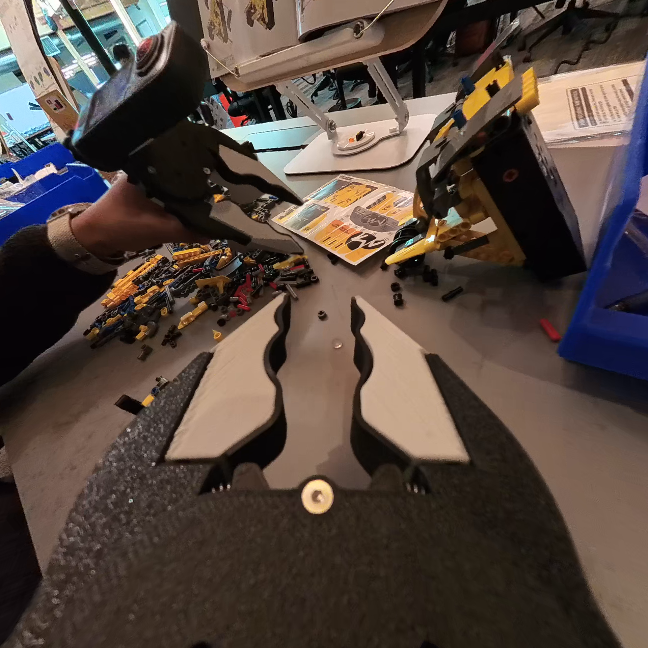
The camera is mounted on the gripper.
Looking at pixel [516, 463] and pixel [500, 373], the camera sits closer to pixel [516, 463].
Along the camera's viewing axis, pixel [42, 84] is 100.3 cm out.
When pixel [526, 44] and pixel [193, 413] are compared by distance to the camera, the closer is pixel [193, 413].
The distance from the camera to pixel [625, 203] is 9.3 cm.
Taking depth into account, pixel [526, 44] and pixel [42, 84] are 378.5 cm apart.
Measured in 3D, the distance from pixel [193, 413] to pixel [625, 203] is 15.4 cm.
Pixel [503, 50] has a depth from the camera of 273.4 cm.
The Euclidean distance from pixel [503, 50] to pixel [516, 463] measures 423.7 cm.
